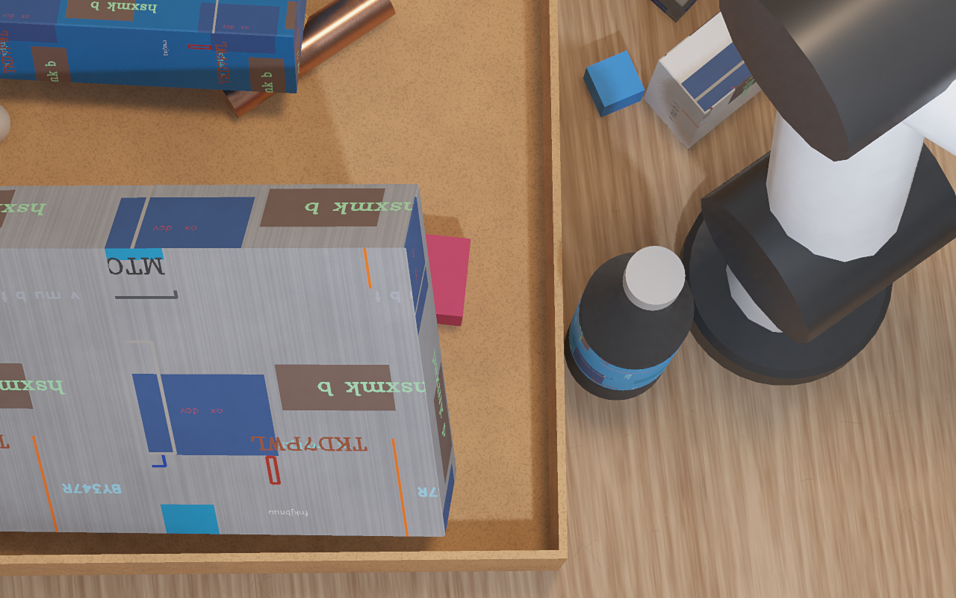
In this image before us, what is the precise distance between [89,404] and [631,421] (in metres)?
0.325

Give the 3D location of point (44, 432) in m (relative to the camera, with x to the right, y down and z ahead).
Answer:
(-0.232, 0.071, 1.608)

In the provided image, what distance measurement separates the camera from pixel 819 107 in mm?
1268

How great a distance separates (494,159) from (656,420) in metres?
0.179

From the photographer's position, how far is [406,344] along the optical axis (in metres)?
1.539

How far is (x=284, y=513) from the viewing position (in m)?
1.626

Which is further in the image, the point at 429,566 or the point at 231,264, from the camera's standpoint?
the point at 429,566

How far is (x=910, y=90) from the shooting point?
1.262m

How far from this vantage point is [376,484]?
1605 millimetres

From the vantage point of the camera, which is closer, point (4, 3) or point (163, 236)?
point (163, 236)

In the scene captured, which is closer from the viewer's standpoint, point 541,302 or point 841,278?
point 841,278

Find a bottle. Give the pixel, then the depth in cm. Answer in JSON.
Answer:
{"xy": [629, 323], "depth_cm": 156.3}

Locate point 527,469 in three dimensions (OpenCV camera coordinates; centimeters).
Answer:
(2.8, 9.7, 172.1)

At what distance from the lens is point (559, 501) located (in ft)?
5.399

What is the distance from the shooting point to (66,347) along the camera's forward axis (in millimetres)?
1567

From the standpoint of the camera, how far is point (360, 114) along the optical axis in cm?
175.3

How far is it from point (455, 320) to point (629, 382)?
4.51 inches
